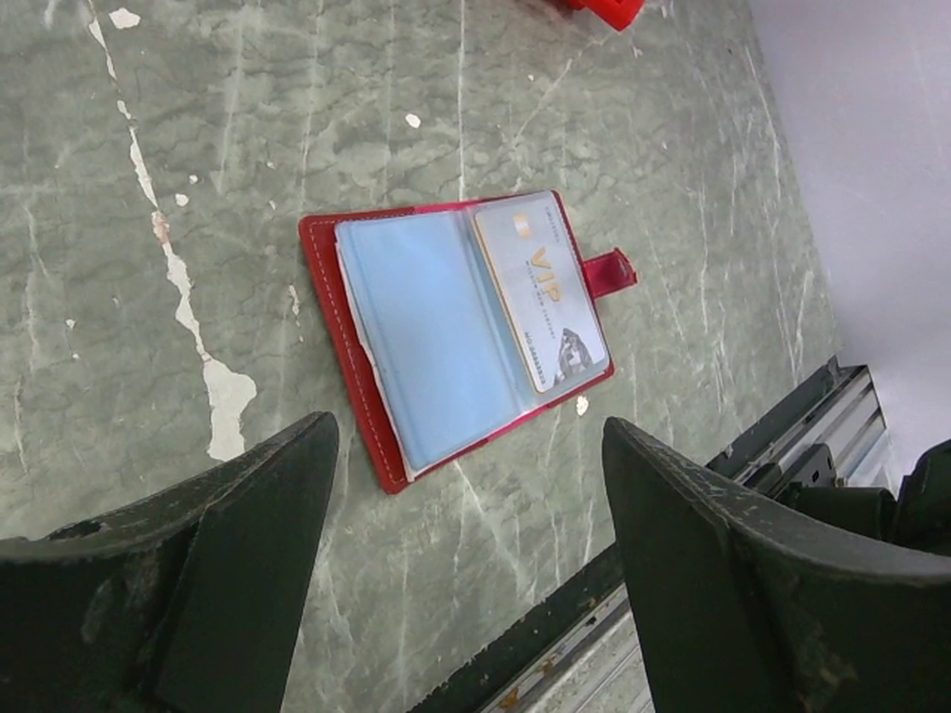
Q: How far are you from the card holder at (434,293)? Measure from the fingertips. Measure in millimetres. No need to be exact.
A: ~99mm.
